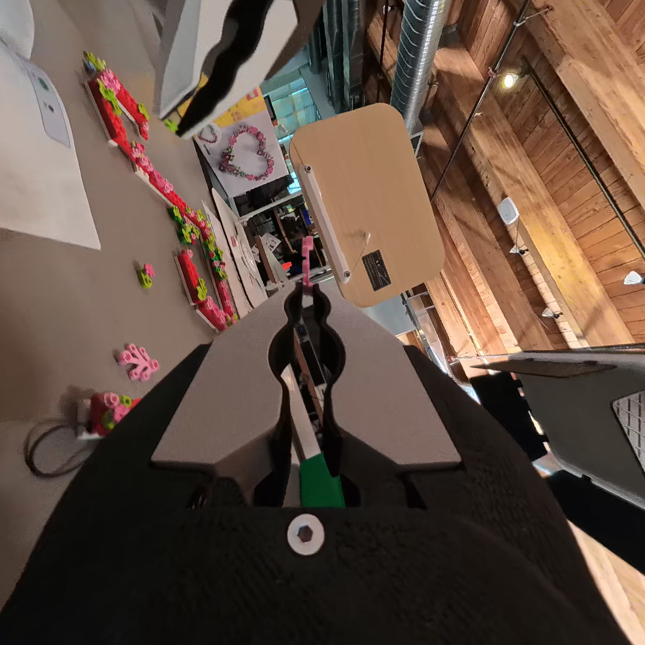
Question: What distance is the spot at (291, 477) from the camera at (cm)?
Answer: 39.4 cm

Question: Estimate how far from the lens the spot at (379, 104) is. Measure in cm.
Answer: 58.1 cm

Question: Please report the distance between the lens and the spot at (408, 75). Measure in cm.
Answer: 343.3 cm

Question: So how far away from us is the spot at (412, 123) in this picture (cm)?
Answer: 408.6 cm

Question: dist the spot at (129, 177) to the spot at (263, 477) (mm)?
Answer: 284 mm

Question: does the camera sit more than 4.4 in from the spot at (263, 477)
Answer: no

